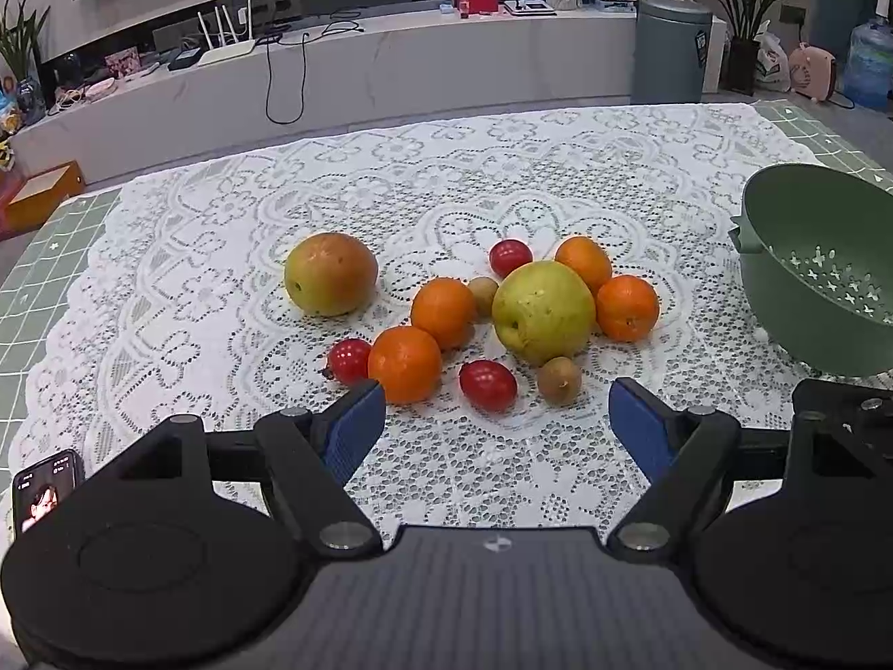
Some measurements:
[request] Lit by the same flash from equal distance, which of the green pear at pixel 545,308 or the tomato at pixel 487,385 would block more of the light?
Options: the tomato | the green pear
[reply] the green pear
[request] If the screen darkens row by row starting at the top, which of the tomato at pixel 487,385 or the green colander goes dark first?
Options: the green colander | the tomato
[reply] the green colander
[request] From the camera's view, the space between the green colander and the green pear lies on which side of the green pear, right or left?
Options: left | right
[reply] right
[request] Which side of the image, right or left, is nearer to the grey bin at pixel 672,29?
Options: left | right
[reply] right
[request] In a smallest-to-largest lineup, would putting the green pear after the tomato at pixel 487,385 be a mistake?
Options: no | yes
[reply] no
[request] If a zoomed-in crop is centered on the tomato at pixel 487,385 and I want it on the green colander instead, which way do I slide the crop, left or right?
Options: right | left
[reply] right
